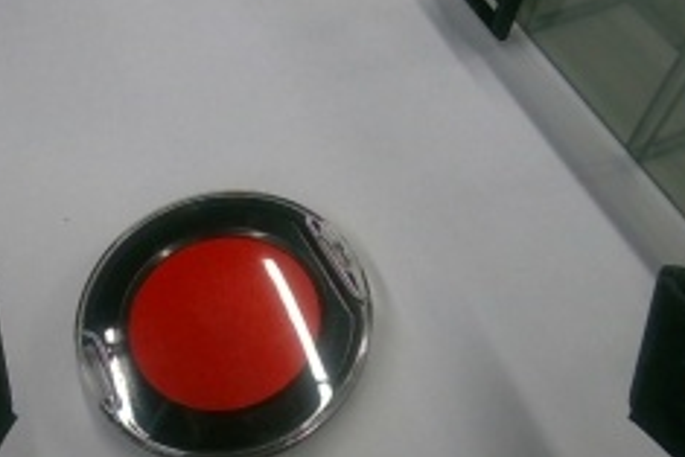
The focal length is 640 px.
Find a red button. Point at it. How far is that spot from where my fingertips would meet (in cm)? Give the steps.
Where the fingertips would meet: pixel (323, 339), depth ≈ 11.2 cm
Red button: pixel (225, 318), depth ≈ 13.4 cm
Ahead = object depth - fingertip depth = 13.4 - 11.2 = 2.2 cm
Right of the fingertips ≈ -1.9 cm
Down from the fingertips ≈ -0.3 cm
Distance = √(ahead² + right² + down²) = √(2.2² + (-1.9)² + (-0.3)²) = 2.9 cm
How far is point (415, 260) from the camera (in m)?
0.141
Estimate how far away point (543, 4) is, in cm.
15.5
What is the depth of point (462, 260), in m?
0.140
